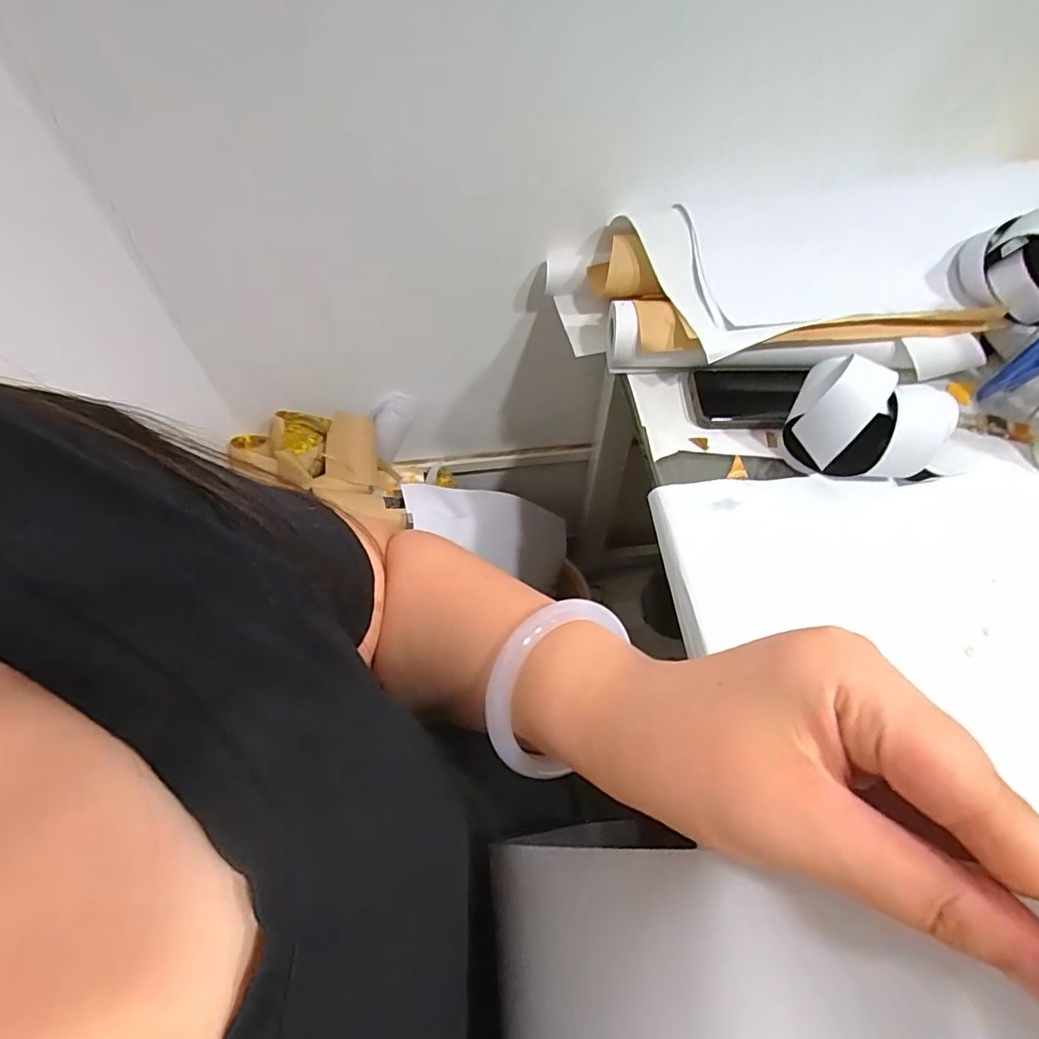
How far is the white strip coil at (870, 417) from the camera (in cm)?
50.1
